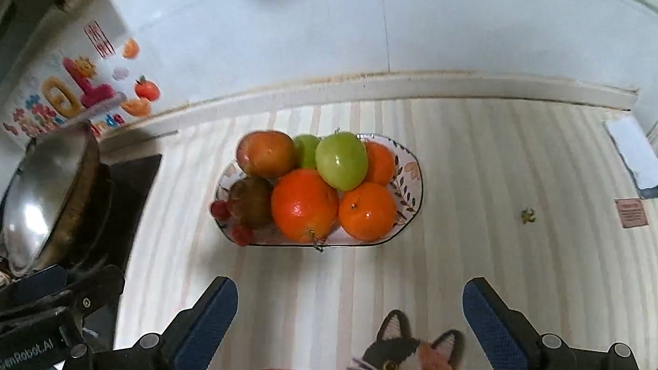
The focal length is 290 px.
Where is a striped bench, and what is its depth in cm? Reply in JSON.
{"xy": [515, 171], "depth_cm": 35.6}
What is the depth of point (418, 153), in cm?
39.5
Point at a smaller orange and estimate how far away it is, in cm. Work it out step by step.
Pixel: (368, 211)
Edge pixels: (342, 227), (394, 198)
Apparent size = √((394 - 342)² + (227 - 198)²) = 60 px
True size ≈ 6.2 cm
Depth = focal length × true size / apparent size = 290 × 6.2 / 60 = 30.0 cm
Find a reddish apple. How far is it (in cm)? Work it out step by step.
Pixel: (266, 154)
Edge pixels: (267, 131), (267, 179)
Apparent size = 179 - 131 = 48 px
True size ≈ 5.3 cm
Depth = focal length × true size / apparent size = 290 × 5.3 / 48 = 32.0 cm
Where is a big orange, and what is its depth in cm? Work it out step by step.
Pixel: (304, 204)
Edge pixels: (278, 182), (329, 233)
Apparent size = √((329 - 278)² + (233 - 182)²) = 72 px
True size ≈ 7.9 cm
Depth = focal length × true size / apparent size = 290 × 7.9 / 72 = 31.8 cm
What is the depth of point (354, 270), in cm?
32.7
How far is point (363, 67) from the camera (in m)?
0.417
